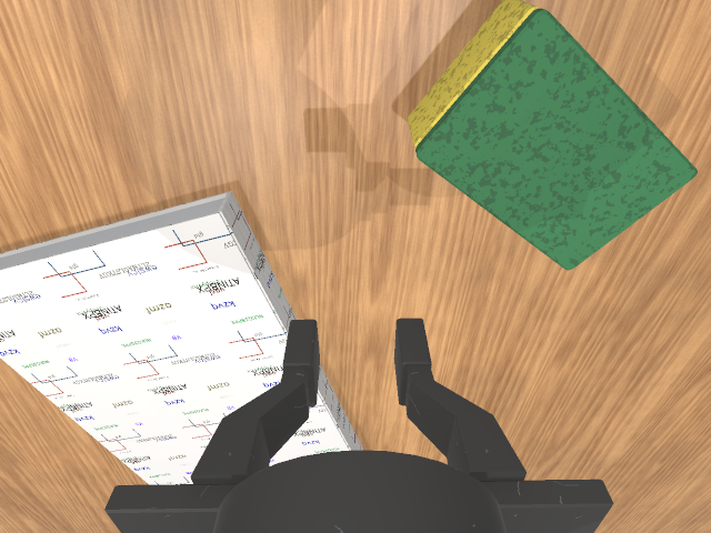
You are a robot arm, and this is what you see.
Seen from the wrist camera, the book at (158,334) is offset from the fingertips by 10.5 centimetres to the left.
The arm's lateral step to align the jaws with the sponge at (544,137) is 6.3 centimetres to the right.
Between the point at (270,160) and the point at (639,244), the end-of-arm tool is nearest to the point at (270,160).
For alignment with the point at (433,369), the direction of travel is right.
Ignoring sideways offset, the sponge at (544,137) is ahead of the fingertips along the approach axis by 4.0 centimetres.
